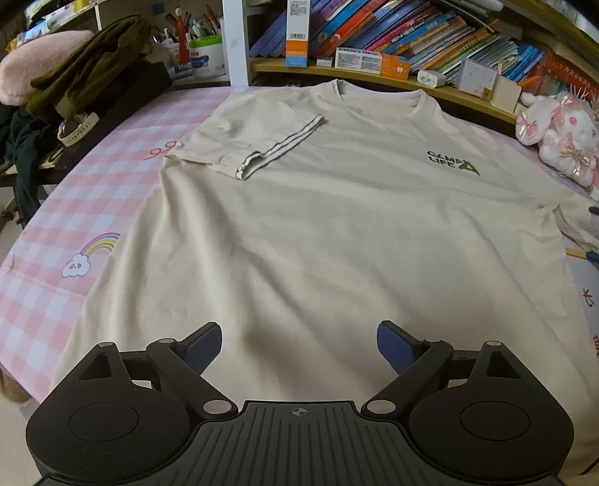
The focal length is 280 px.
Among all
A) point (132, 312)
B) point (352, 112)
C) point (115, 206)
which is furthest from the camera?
point (352, 112)

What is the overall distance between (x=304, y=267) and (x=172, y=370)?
0.462 feet

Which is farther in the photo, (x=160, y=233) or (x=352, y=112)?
(x=352, y=112)

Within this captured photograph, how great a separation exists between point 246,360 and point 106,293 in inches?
5.19

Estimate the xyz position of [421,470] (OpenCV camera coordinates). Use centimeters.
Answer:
(2.3, 4.1, 3.7)

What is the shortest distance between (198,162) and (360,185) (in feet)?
0.588

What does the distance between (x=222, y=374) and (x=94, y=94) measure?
0.477m

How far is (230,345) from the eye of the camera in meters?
0.167

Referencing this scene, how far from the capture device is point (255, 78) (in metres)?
0.473

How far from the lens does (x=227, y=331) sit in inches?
6.80

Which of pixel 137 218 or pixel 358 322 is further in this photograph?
pixel 137 218

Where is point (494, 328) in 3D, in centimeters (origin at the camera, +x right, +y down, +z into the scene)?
(15.2, 5.7, 17.4)

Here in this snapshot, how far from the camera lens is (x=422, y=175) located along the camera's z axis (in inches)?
11.13

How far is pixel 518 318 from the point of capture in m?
0.176

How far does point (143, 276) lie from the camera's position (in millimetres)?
198

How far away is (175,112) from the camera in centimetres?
40.1

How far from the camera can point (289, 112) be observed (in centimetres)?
34.3
